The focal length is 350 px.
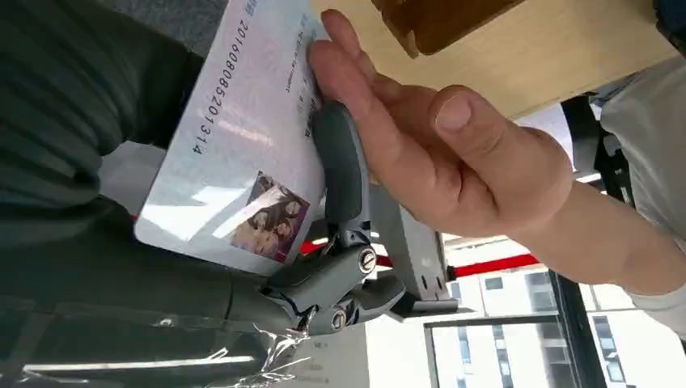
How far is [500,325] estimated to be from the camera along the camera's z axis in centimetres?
338.8

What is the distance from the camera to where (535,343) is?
3.15 metres

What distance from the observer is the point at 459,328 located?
3.65 metres

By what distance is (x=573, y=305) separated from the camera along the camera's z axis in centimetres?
287.1

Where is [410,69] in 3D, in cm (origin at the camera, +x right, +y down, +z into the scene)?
(8.2, -15.5, 42.8)

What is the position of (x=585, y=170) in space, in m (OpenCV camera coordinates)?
(0.661, -0.072, 0.949)

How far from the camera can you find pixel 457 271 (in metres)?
1.53

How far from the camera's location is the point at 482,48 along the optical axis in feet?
1.30

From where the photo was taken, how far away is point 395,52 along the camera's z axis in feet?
1.30

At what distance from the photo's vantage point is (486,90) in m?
0.48

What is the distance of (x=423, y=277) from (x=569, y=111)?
2.233 ft

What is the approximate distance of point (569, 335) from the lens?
2.80 meters

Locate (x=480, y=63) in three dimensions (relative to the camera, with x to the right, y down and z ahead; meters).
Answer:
(0.167, -0.162, 0.423)
